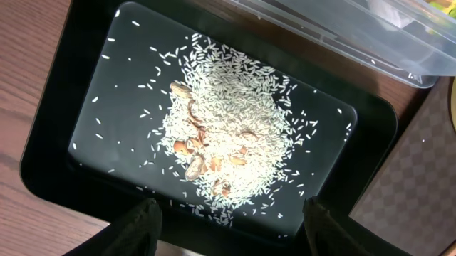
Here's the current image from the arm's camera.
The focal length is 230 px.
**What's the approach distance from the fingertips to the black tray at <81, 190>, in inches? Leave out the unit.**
4

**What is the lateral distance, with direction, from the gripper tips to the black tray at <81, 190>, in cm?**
left: 13

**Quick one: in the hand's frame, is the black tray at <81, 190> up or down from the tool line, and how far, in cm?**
down: 7

